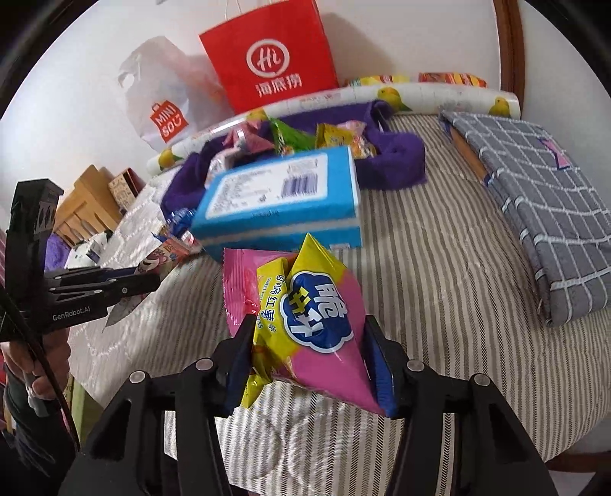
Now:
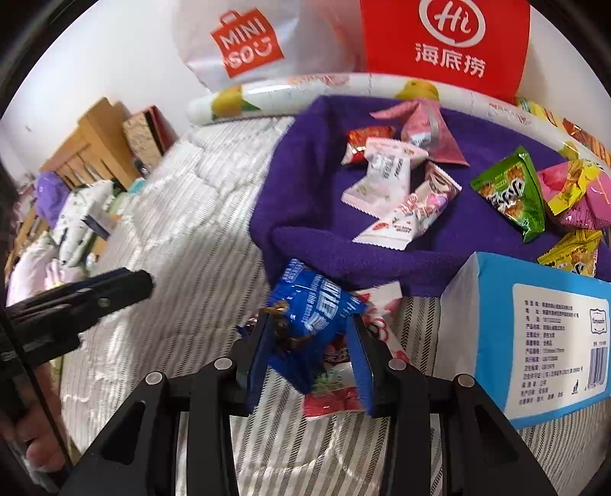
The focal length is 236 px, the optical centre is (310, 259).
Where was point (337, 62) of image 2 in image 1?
[219, 115]
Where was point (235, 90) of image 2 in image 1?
[168, 150]
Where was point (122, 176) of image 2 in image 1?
[112, 226]
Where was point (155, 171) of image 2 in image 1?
[132, 206]
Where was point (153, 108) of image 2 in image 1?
[128, 169]
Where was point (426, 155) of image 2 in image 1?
[238, 152]
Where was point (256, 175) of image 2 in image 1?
hidden
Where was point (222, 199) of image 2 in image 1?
hidden
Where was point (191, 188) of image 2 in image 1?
[149, 208]
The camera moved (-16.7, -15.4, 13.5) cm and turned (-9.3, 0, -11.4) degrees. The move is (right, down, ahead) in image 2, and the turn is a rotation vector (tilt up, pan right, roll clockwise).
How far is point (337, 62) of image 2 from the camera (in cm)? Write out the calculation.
Same point in image 1: (219, 115)
Lens distortion: too large to triangulate
Estimated depth: about 23.5 cm
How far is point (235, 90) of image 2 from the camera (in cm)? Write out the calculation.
Same point in image 1: (168, 150)
Lens distortion: too large to triangulate
Estimated depth: about 24.7 cm
